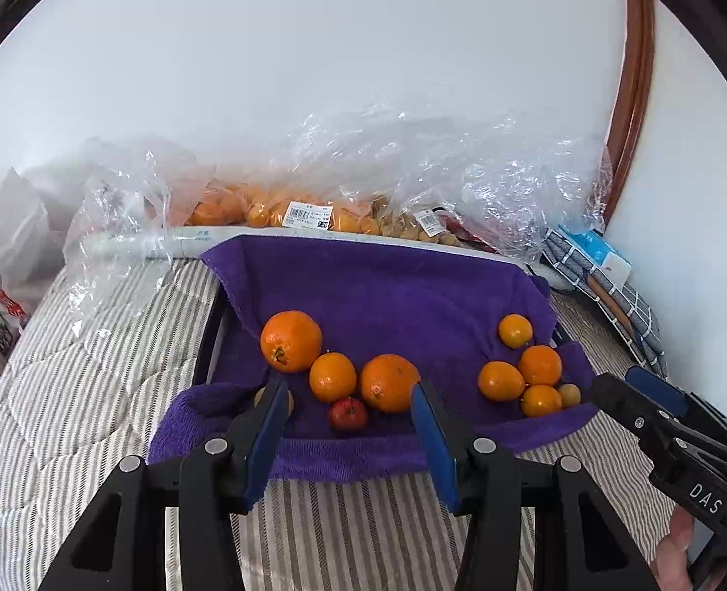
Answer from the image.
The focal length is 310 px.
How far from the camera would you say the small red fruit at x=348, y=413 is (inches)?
It's 6.9 in away.
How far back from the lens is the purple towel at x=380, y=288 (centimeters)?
Roughly 30.1 cm from the viewpoint.
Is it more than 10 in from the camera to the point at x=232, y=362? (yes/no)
No
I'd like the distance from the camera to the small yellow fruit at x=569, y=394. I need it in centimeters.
It's about 21.0 cm away.
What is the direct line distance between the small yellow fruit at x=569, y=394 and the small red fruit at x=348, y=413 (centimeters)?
The distance is about 19.3 cm.
